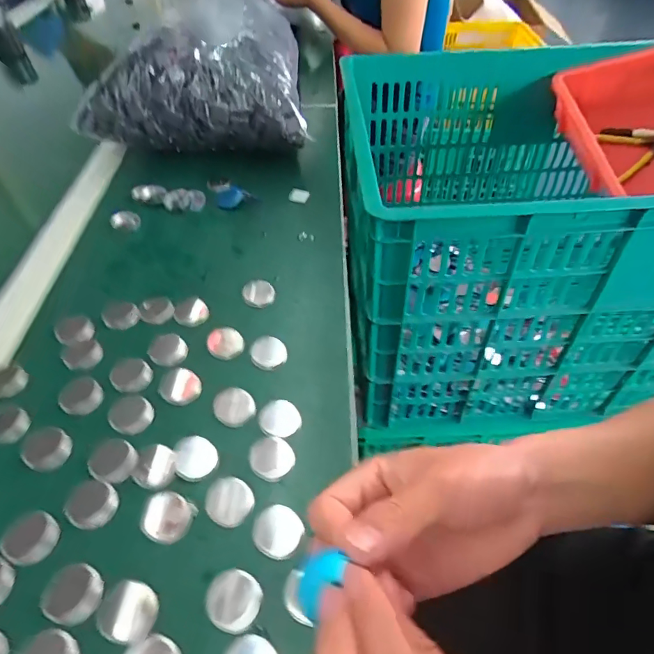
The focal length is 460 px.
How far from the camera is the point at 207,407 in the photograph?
14.41 inches

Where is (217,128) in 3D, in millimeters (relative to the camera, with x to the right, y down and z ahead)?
(-139, -253, 586)

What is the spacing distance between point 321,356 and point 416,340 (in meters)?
0.215

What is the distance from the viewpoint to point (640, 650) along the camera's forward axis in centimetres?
26.8

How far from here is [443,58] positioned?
73.1 cm

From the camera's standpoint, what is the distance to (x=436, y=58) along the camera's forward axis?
73.2 cm

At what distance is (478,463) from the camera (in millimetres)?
236

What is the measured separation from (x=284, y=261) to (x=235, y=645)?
1.104ft

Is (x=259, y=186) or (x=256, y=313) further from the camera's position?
(x=259, y=186)

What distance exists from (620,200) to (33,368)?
0.551 m

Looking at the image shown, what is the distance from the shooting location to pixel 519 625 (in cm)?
28.8

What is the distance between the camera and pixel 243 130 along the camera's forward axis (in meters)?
0.588

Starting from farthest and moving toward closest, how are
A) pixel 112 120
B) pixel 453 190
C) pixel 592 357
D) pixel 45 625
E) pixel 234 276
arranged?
pixel 453 190 → pixel 592 357 → pixel 112 120 → pixel 234 276 → pixel 45 625

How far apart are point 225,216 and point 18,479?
0.328 meters

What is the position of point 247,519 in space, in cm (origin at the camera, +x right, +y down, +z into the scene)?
(-5.3, 12.8, 30.6)

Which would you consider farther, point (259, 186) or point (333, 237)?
point (259, 186)

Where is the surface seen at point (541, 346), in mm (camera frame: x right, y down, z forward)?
(283, 26, 603)

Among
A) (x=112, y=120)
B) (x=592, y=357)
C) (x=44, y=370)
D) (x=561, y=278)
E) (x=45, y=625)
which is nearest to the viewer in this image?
(x=45, y=625)

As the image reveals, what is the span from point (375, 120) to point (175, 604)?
2.578 ft

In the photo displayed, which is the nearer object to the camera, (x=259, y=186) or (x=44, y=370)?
(x=44, y=370)

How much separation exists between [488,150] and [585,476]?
0.723m

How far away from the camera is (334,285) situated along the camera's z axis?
467 mm

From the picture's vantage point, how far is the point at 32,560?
0.293 m
